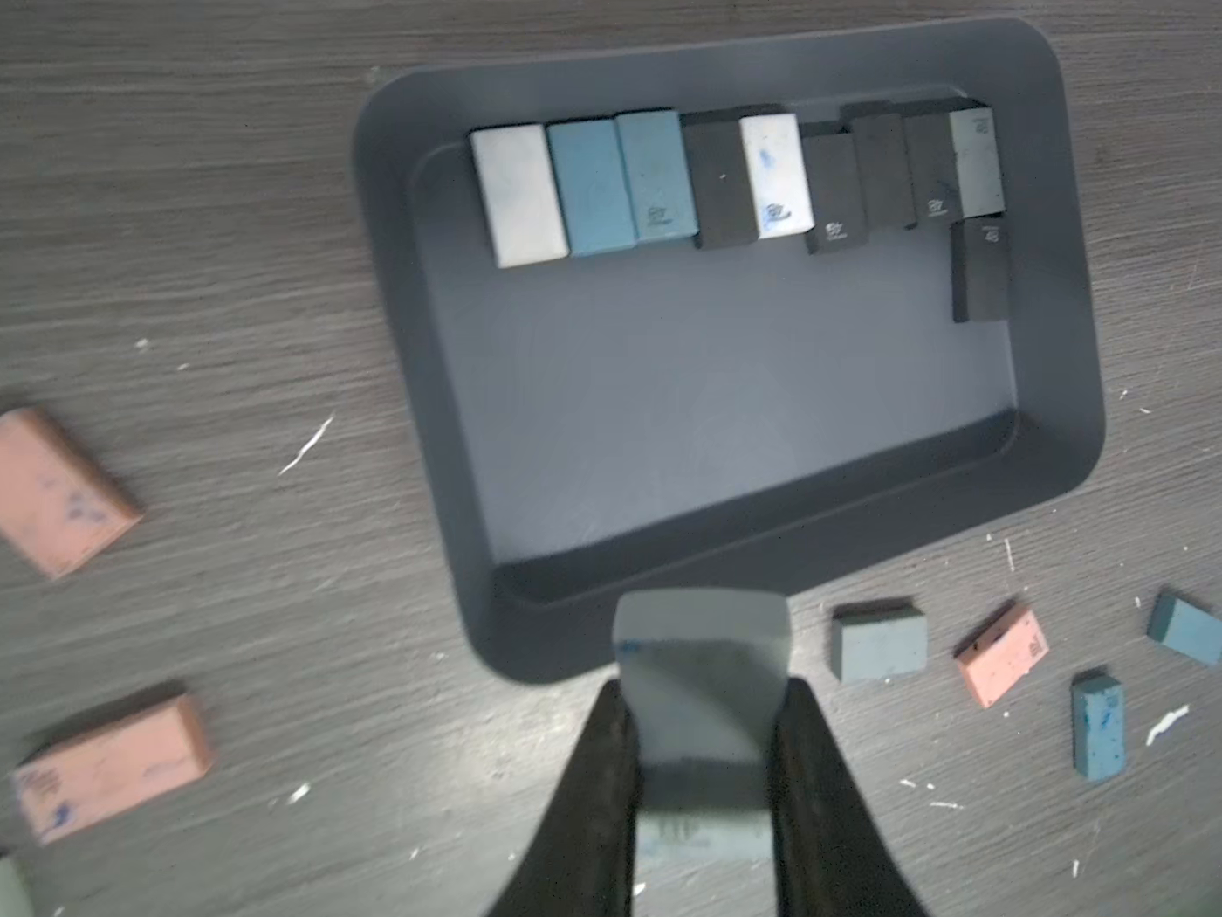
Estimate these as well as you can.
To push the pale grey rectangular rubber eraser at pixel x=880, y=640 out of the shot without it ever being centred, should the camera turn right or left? left
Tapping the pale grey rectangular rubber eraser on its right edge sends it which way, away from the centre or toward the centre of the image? toward the centre
